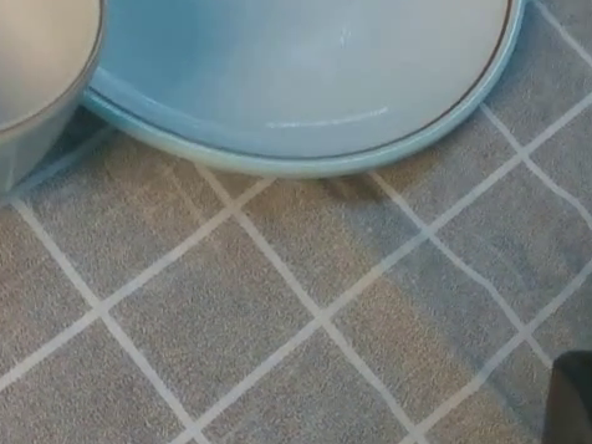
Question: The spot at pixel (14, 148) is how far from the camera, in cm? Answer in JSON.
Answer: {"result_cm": 23.0}

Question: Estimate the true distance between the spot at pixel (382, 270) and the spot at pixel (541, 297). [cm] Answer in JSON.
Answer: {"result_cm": 5.1}

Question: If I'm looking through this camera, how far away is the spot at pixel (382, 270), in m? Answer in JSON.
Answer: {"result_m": 0.330}

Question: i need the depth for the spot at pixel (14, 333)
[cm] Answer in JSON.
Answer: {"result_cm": 28.6}

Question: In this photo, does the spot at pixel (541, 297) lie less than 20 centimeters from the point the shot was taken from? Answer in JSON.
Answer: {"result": false}

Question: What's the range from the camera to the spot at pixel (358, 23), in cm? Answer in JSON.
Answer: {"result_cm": 35.3}

